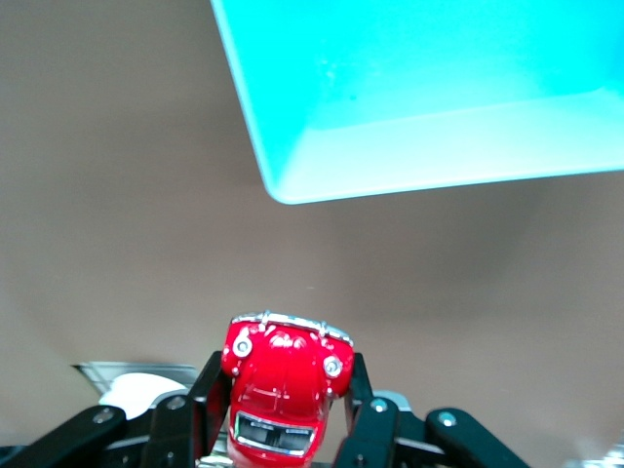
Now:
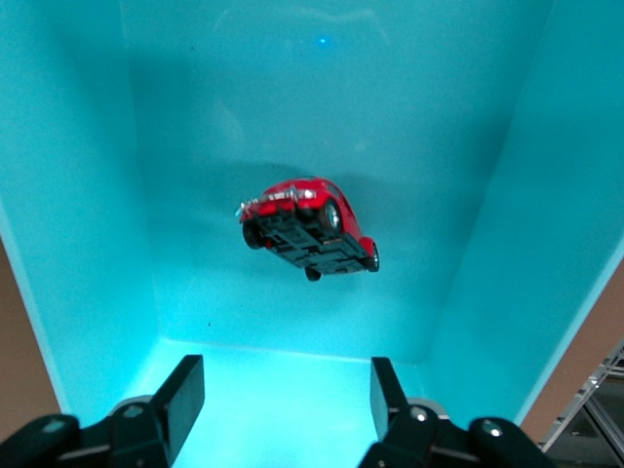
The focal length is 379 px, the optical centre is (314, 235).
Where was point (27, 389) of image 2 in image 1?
[203, 230]
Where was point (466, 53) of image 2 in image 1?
out of view
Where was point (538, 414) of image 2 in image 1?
out of view
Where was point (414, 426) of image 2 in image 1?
on the gripper
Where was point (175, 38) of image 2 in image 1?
out of view
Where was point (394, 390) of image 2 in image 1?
on the gripper
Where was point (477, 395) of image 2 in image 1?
out of view
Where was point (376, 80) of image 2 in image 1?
out of view
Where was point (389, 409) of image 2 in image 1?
on the gripper
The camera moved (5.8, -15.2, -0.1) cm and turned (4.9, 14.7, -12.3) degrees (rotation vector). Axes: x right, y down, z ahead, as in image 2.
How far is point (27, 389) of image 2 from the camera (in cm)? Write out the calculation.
Same point in image 1: (203, 230)
Lens distortion: small
Without the rotation = (203, 230) rotated by (-4.9, -14.7, 12.3) degrees = (87, 226)
Shift in y = 226 − 389 = -163 px
Pixels from centre = 226 − 235 = -9 px
Depth = (focal length × move down − pixels from centre × move ahead) ÷ shift = (379 × (-15.2) − (-9) × (-0.1)) ÷ (-163) = (-5760.8 − 0.9) ÷ (-163) = -5761.7 ÷ (-163) = 35.3 cm
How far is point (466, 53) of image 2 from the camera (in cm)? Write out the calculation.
Same point in image 1: out of view, so can't triangulate
Depth by eye ≈ 20.7 cm
